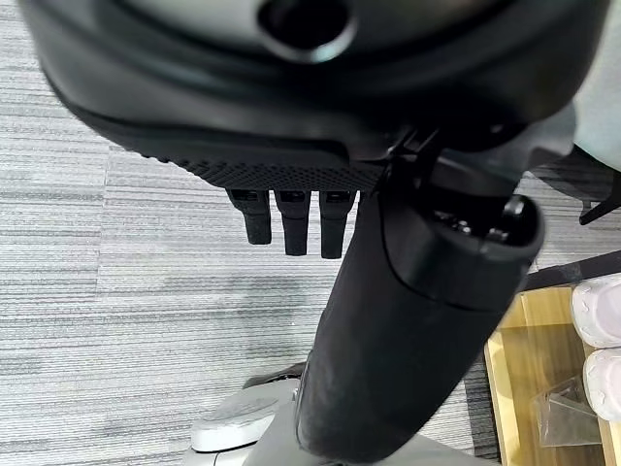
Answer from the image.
distance camera to the spot at (120, 320) = 50.0 cm
dist the spot at (106, 412) to the spot at (405, 427) = 58.6 cm
nearer item, the spot at (603, 210) vs the spot at (408, 385) = the spot at (408, 385)
